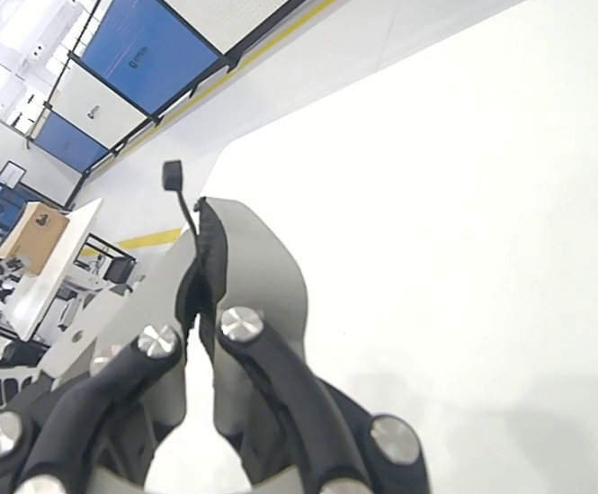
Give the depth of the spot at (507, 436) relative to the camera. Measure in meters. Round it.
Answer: Approximately 0.24 meters
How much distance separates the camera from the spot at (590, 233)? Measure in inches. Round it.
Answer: Approximately 10 inches
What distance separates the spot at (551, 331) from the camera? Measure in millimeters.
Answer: Approximately 248 millimeters
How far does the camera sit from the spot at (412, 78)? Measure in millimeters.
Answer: Approximately 432 millimeters
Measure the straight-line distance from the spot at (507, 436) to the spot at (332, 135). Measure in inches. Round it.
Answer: Approximately 13 inches
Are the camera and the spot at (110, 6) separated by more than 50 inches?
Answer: Yes
